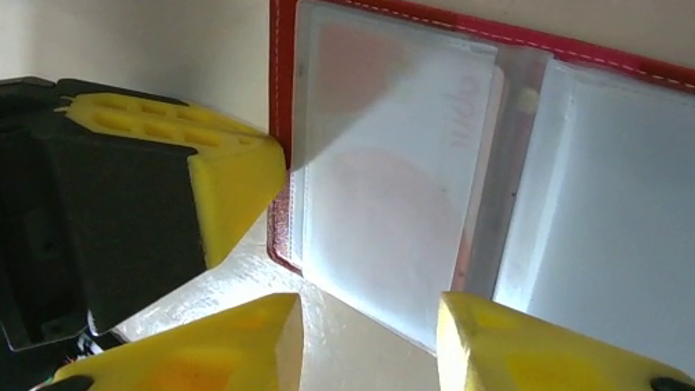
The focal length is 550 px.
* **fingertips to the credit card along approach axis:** 6 cm
